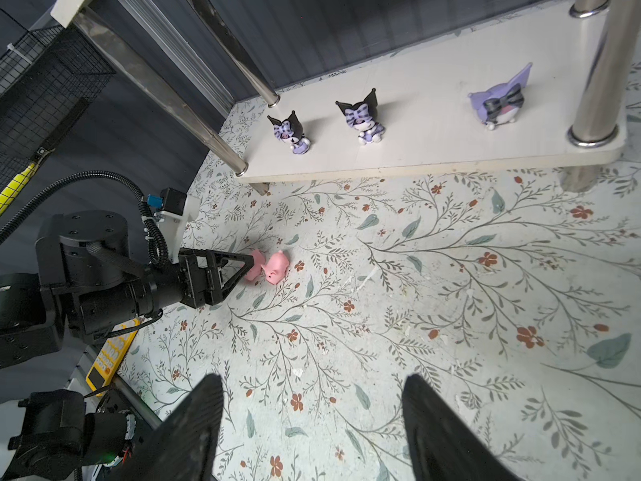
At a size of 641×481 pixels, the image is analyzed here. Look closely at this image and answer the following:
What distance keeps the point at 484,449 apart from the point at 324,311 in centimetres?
30.2

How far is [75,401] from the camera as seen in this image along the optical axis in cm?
38.1

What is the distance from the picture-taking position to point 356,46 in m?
0.58

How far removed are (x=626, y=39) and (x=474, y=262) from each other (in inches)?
7.40

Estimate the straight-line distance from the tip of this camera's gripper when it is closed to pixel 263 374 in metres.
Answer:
0.30

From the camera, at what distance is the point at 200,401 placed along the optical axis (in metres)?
0.08

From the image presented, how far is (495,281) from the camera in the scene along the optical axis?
278 mm

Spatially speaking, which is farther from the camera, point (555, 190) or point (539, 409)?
point (555, 190)

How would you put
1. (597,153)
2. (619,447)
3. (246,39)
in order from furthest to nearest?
(246,39) → (597,153) → (619,447)

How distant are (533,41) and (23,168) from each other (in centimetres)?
74.0

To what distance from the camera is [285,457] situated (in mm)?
307

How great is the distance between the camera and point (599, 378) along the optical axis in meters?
0.22

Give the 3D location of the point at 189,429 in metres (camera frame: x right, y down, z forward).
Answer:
(-0.035, 0.047, 0.071)

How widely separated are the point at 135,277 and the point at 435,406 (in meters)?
0.32

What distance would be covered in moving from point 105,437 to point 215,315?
0.22 m

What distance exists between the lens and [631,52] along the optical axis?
17.0 centimetres

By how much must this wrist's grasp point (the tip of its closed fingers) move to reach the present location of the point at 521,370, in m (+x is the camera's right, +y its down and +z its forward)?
(0.178, 0.057, 0.145)

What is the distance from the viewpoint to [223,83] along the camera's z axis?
0.81 m

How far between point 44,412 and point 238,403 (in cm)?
25.1

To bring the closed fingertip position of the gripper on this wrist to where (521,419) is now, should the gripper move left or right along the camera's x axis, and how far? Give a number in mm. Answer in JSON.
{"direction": "right", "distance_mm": 168}

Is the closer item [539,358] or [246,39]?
[539,358]

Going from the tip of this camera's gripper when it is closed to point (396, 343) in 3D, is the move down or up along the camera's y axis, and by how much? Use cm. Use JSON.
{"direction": "down", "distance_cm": 5.7}

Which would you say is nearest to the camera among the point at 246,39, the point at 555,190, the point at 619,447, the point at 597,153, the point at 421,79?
the point at 619,447

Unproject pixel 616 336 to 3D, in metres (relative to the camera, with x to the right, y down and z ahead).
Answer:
(0.235, 0.071, 0.222)

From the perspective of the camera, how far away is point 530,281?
264 mm

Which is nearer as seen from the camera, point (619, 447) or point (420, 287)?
point (619, 447)

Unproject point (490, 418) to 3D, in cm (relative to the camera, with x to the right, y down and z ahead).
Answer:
(14.5, 14.3, 23.8)
